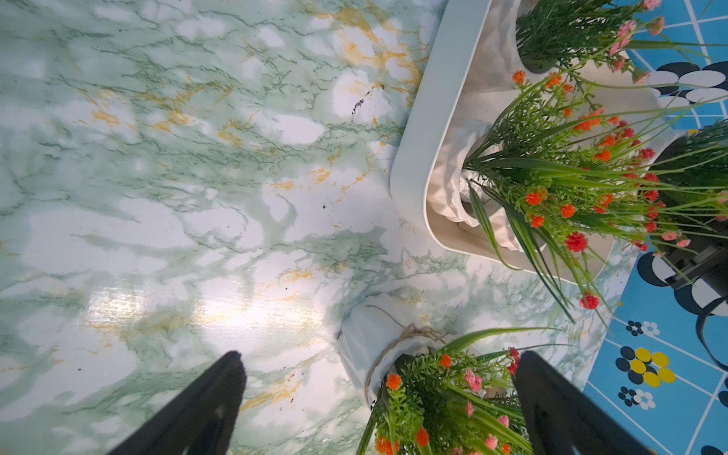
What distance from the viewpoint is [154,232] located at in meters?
0.216

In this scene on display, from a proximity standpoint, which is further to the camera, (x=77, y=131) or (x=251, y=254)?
(x=251, y=254)

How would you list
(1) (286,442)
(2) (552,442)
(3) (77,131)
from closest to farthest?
(2) (552,442)
(3) (77,131)
(1) (286,442)

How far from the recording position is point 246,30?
0.663ft

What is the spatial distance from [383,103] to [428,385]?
0.756ft

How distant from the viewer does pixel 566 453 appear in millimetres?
80

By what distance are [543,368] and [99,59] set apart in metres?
0.274

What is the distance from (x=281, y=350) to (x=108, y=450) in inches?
5.56

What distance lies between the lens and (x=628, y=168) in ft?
0.606

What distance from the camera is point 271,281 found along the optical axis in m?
0.267

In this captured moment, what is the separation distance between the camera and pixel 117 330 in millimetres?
225

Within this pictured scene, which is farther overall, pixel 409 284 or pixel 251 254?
pixel 409 284

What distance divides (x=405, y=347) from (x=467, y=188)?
5.64 inches

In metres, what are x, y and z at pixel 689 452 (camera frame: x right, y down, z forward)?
(0.670, 0.436, 0.586)

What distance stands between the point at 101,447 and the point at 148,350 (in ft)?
0.263

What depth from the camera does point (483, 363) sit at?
0.822 feet

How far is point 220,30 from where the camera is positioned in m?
0.196

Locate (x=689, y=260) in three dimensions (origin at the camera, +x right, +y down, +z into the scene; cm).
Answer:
(32.5, 3.1, 27.1)

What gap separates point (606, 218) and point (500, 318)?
0.963 ft

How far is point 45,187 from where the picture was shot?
184 mm

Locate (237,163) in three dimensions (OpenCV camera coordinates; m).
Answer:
(-0.101, -0.049, 0.226)

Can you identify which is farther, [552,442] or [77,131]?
[77,131]

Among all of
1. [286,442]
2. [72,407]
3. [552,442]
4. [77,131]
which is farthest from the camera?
[286,442]
